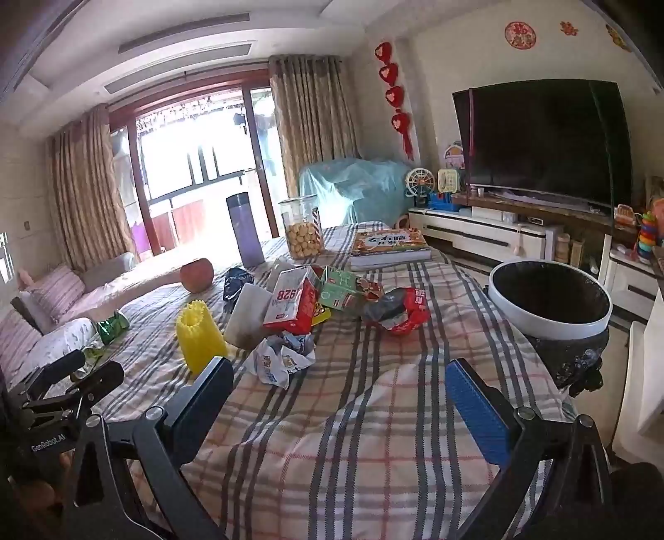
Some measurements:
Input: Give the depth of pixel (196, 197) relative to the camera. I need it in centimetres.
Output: 339.4 cm.
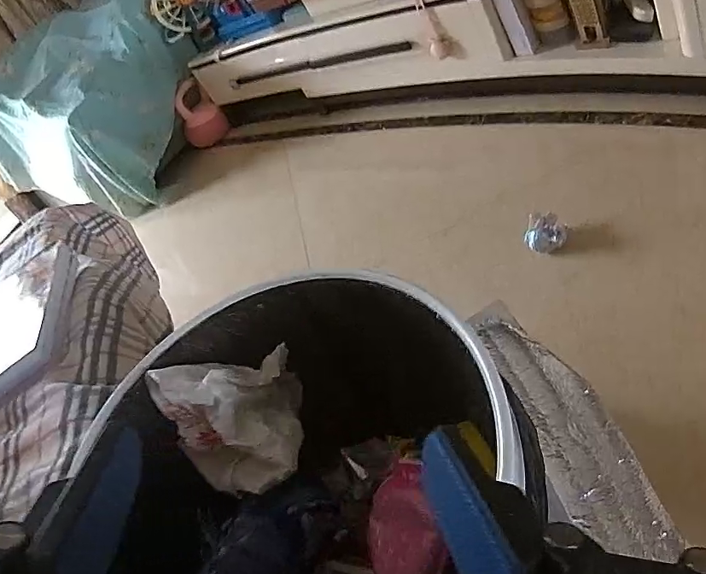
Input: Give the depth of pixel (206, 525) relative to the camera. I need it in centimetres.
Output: 24.6 cm.
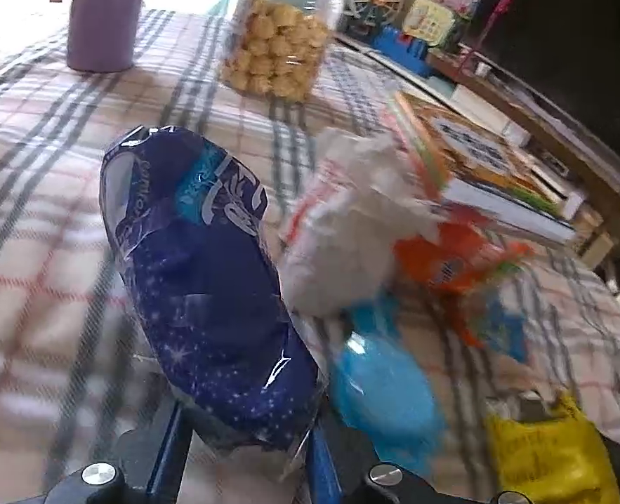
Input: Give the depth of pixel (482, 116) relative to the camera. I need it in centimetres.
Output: 144.4 cm.
